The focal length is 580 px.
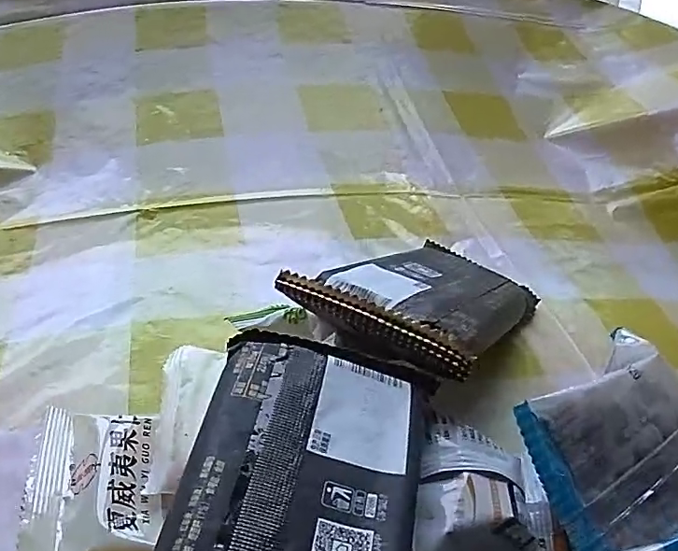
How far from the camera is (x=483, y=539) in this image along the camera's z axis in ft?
0.452

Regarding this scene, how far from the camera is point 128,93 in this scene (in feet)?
1.258

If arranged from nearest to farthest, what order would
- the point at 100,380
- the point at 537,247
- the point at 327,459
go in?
the point at 327,459 < the point at 100,380 < the point at 537,247

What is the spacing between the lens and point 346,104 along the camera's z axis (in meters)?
0.407

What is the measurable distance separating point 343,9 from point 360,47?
0.055 meters

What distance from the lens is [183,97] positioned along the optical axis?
38.7 centimetres

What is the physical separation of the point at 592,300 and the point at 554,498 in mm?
168

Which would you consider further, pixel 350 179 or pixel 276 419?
pixel 350 179

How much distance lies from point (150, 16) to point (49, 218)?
0.224 meters

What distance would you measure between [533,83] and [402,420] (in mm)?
414

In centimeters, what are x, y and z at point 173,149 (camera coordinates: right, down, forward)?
(-10.1, -8.4, 35.4)

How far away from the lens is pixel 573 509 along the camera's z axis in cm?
14.8

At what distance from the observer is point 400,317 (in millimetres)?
173

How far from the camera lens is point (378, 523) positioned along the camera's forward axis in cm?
12.0

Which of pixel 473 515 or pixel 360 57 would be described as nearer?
pixel 473 515

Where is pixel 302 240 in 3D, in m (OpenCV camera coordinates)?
(-0.019, -0.018, 0.302)

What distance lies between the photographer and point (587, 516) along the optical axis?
0.484 feet

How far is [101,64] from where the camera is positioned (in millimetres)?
395

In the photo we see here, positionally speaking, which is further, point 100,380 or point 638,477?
point 100,380

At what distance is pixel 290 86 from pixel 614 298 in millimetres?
258

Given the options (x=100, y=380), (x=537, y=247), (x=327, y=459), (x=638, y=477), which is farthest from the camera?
(x=537, y=247)

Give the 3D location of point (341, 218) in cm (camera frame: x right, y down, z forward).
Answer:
(0.2, -3.2, 32.1)

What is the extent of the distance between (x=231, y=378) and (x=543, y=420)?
0.090 m
